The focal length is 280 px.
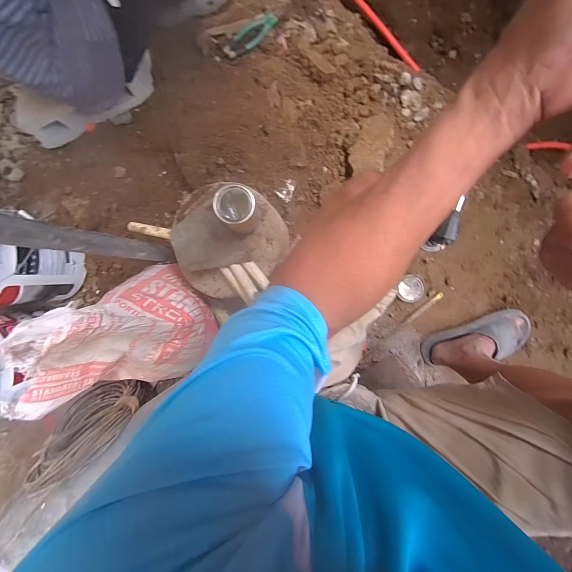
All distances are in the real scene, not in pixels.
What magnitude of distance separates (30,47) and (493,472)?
1.072 meters

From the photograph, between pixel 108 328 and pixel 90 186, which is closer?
pixel 108 328

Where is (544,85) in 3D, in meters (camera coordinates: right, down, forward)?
(0.173, -0.134, 0.185)

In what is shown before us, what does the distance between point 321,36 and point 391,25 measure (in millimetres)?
427

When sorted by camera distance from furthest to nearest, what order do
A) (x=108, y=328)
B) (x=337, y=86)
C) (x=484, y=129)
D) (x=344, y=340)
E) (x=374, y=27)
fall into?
(x=374, y=27) → (x=337, y=86) → (x=108, y=328) → (x=344, y=340) → (x=484, y=129)

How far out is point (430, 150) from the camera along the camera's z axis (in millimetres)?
218

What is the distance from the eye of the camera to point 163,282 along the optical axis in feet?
2.345

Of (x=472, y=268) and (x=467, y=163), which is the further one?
(x=472, y=268)

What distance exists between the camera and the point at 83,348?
0.543 metres

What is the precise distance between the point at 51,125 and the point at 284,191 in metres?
0.710

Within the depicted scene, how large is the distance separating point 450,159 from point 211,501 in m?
0.268

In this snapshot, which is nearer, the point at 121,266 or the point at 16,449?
the point at 121,266

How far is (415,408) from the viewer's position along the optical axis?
1.478ft

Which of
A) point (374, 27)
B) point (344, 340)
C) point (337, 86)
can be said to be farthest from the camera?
point (374, 27)

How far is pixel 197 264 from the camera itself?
642 millimetres

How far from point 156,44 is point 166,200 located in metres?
0.479

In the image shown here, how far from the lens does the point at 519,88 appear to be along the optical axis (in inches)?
7.46

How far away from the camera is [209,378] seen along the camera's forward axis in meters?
0.185

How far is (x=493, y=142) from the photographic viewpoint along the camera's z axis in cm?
20.8

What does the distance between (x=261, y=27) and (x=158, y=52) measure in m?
0.314

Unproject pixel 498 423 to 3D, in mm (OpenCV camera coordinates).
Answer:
(278, 180, 362)

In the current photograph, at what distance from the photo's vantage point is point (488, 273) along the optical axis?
0.762 meters

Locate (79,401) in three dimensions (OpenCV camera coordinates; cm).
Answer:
(-65.5, 36.6, 88.0)
